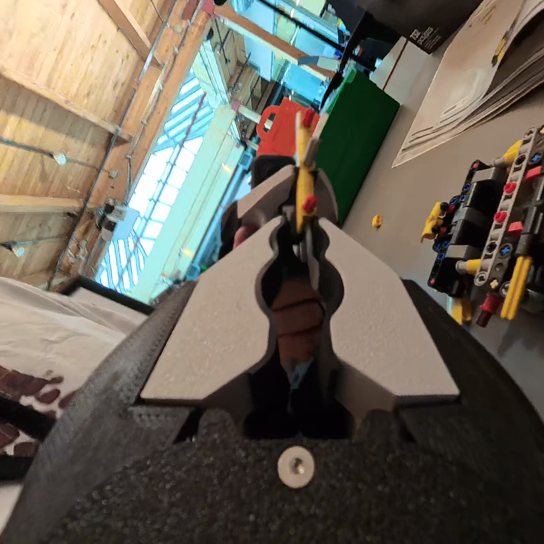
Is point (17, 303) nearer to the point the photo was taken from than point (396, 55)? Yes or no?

Yes.

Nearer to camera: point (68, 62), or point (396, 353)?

Point (396, 353).

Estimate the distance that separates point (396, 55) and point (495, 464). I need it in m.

0.906 m.

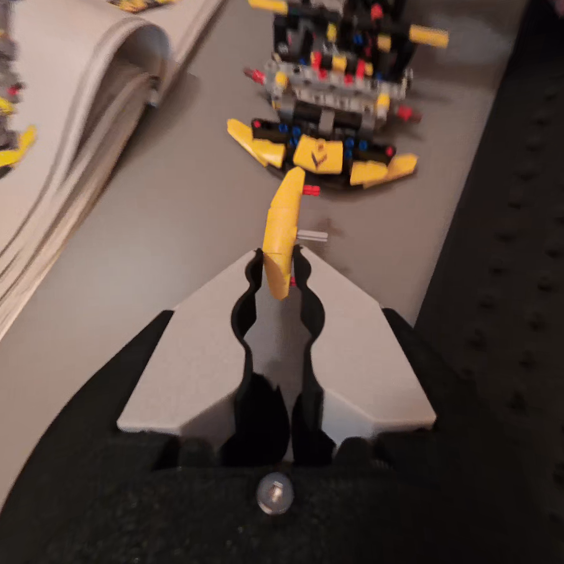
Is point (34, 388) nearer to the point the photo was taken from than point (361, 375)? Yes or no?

No.

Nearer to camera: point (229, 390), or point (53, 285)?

Point (229, 390).

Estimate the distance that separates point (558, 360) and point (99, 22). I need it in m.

0.298 m.

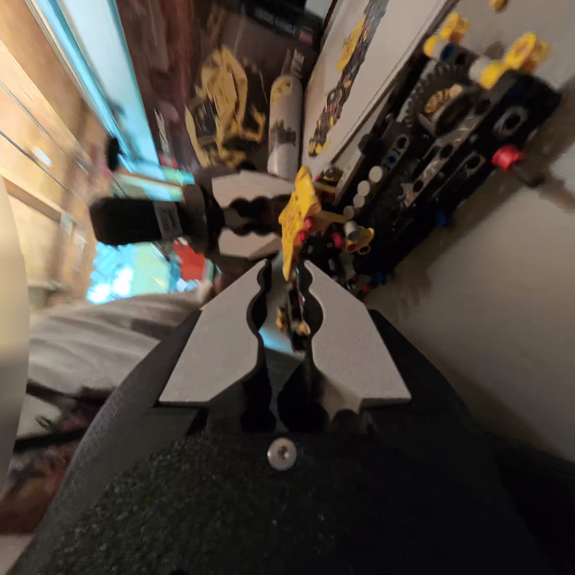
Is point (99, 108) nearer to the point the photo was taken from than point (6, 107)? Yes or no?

No.

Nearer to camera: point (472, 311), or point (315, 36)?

Point (472, 311).

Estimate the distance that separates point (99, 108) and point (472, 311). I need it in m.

5.471 m.

